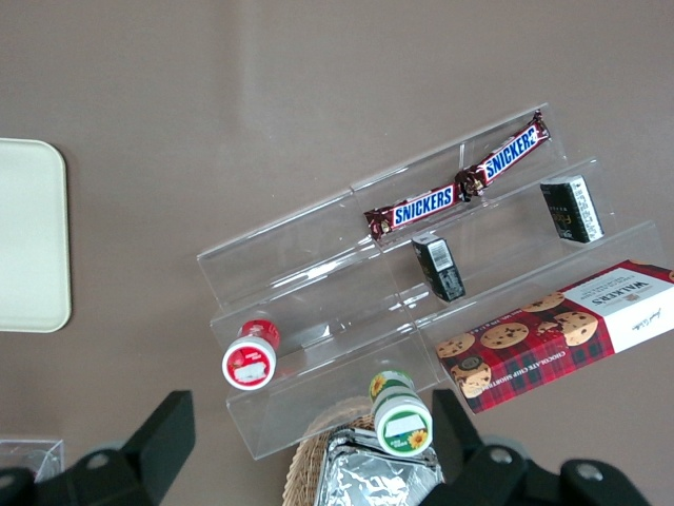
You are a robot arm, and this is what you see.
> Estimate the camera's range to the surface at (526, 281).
Approx. 0.497 m.
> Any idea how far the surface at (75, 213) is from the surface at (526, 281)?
Approx. 0.586 m.
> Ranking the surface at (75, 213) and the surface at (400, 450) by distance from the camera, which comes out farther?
The surface at (75, 213).
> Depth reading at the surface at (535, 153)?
Approx. 0.576 m.
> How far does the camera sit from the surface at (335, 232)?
Approx. 0.582 m.
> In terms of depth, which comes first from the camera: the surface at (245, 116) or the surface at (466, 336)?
The surface at (466, 336).
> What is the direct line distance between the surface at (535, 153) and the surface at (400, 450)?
Approx. 0.434 m.
